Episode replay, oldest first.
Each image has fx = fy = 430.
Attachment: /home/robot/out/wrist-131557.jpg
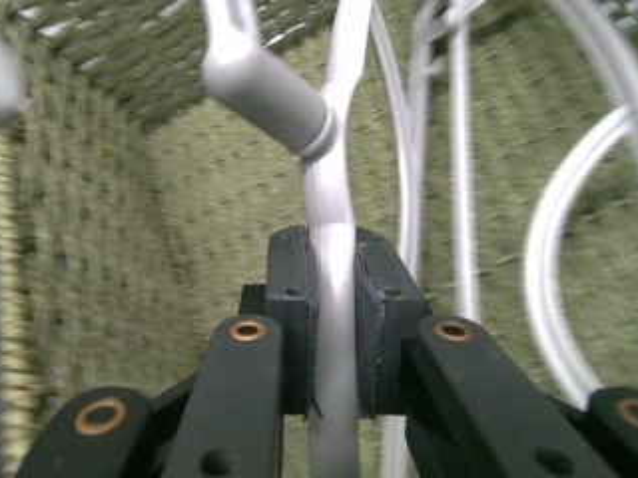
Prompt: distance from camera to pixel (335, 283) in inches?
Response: 3.6 inches

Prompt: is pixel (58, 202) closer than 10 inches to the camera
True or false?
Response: true

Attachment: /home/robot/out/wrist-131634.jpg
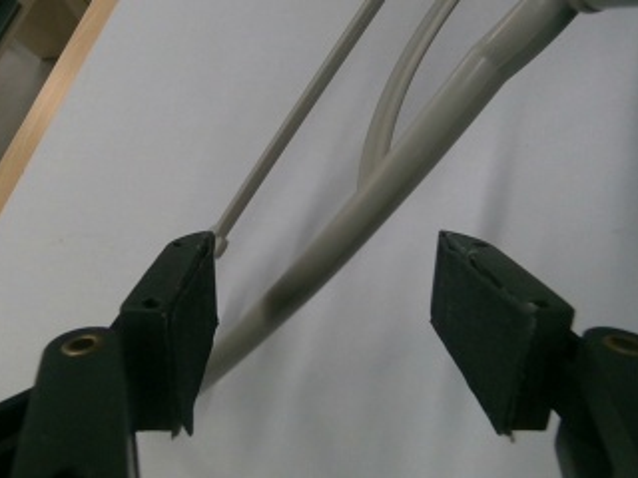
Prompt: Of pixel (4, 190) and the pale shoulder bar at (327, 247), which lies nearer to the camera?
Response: the pale shoulder bar at (327, 247)

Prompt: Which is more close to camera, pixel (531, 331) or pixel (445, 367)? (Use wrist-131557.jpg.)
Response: pixel (445, 367)

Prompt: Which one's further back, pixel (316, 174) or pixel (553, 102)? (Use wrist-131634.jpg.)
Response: pixel (316, 174)

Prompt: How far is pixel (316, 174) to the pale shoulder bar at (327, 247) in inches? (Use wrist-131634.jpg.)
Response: 5.3 inches

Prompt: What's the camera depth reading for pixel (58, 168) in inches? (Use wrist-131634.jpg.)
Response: 13.4 inches

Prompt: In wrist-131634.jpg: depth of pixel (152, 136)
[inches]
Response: 12.3 inches

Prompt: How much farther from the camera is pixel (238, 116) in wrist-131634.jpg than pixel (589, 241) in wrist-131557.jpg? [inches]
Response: 3.6 inches

